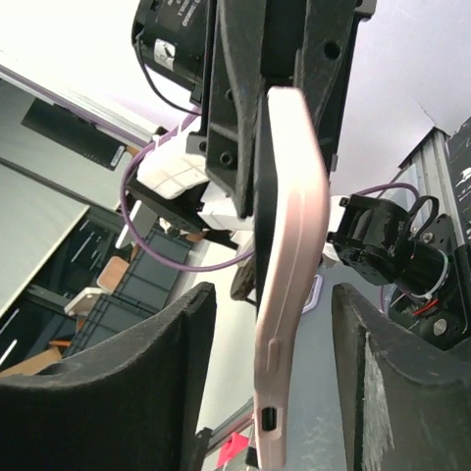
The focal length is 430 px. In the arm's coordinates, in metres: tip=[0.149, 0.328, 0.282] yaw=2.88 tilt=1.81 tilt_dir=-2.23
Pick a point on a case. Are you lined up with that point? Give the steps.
Case: pixel (289, 255)
Where the gripper would land if lowered straight down: right of the image
Offset right in the image ≈ 0.029 m, after correcting for the viewing angle (in raw pixels, the point is left of the landing spot)
Offset up in the image ≈ -0.034 m
Image right, in the arm's axes = (cos(yaw), sin(yaw)) = (cos(2.88), sin(2.88)) = (-0.966, 0.259)
Image up, in the arm's axes = (-sin(yaw), cos(yaw)) = (-0.259, -0.966)
Move = offset right × image right + offset up × image up = 0.029 × (-0.966, 0.259) + (-0.034) × (-0.259, -0.966) = (-0.019, 0.040) m
Target = tip + move = (0.149, 0.328) + (-0.019, 0.040) = (0.130, 0.368) m
Distance to move = √((-0.019)² + 0.040²) = 0.044 m
Lined up (within 0.02 m)? 0.044 ≥ 0.02, so no
